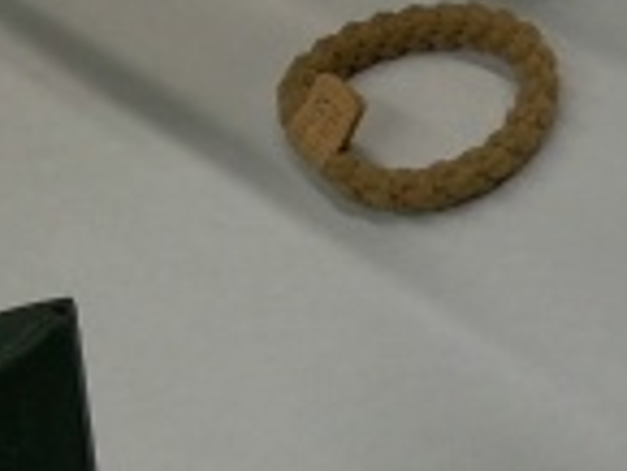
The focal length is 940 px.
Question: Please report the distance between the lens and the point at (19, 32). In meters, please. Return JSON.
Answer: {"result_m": 0.250}

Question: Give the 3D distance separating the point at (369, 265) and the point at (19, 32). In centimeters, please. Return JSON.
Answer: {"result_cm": 12.7}

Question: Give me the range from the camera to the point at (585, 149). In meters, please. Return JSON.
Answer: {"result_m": 0.174}

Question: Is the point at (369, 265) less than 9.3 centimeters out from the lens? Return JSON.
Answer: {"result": false}

